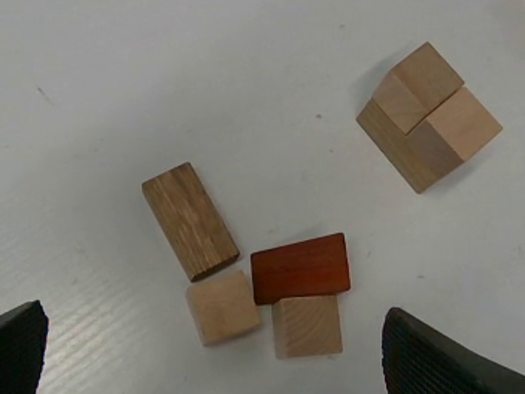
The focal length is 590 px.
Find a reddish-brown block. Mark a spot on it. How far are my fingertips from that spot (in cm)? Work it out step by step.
Where the fingertips would meet: at (210, 316), depth ≈ 14.9 cm
Reddish-brown block: at (303, 269), depth ≈ 30.5 cm
Forward = object depth − fingertip depth = 30.5 − 14.9 = 15.6 cm
Right of the fingertips ≈ 4.2 cm
Down from the fingertips ≈ -0.6 cm
Straight-line distance = √(forward² + right² + down²) = √(15.6² + 4.2² + (-0.6)²) = 16.2 cm
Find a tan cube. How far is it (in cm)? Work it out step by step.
Position in the image: (224, 309)
Edge pixels: (213, 277), (233, 337)
Size in the image = √((233 − 213)² + (337 − 277)²) = 63 px
Actual size ≈ 3.1 cm
Distance = focal length × actual size ÷ size in the image = 590 × 3.1 ÷ 63 = 29.0 cm
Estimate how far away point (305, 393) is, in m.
0.317
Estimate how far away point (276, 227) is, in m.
0.334
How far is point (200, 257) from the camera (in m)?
0.311
